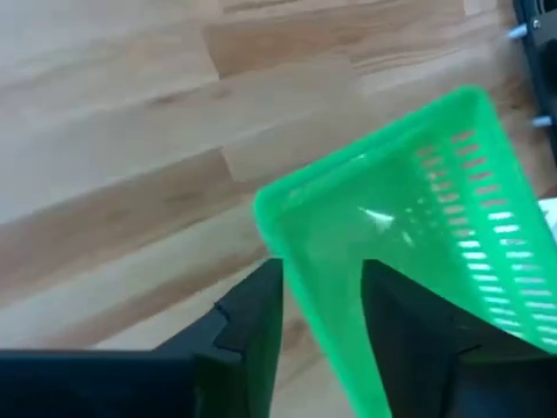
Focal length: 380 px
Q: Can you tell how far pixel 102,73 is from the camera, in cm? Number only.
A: 24.2
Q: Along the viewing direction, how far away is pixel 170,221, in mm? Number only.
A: 257
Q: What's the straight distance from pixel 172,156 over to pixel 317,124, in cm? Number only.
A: 12.0
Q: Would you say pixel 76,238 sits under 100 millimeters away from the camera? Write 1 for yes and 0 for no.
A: 0
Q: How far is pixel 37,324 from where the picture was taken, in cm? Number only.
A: 22.3
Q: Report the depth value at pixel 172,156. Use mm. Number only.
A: 259
